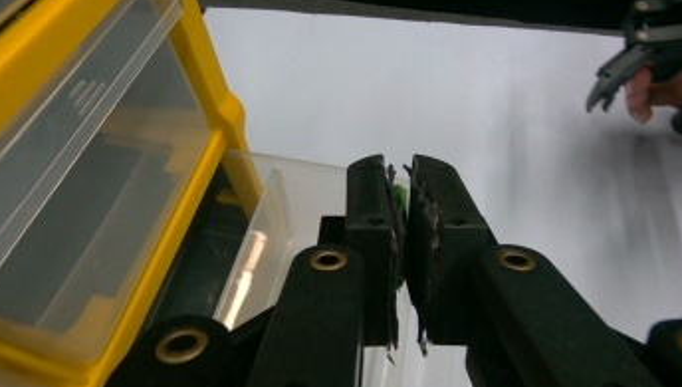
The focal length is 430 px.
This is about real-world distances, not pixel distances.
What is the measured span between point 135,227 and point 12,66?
78 millimetres

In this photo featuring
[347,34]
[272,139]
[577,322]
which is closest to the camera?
[577,322]

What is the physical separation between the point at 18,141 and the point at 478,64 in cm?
39.0

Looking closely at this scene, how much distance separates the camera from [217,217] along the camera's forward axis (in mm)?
291

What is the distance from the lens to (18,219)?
0.104m

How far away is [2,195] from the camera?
0.341 feet

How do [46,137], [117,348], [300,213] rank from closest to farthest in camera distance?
[46,137]
[117,348]
[300,213]

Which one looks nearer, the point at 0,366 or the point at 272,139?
the point at 0,366

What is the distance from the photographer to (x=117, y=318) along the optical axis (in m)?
0.162

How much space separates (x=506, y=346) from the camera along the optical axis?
0.061 metres

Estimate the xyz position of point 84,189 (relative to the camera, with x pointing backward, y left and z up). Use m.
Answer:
(-0.145, 0.085, 0.001)

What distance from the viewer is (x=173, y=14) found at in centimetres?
14.9

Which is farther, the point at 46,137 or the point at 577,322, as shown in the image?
the point at 46,137

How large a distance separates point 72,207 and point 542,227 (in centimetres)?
28.8

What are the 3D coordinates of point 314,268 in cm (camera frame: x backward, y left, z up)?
(-7.0, 0.4, -1.2)

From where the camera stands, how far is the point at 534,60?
41.0 cm

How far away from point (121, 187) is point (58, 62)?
55 millimetres

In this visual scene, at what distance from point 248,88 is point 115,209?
0.271 metres

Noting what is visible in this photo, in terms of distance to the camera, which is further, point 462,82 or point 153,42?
point 462,82

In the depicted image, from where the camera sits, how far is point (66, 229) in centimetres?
14.0

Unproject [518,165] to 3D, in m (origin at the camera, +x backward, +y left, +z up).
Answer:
(-0.340, -0.143, 0.022)

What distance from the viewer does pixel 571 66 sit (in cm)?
40.4

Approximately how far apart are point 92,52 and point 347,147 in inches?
9.78
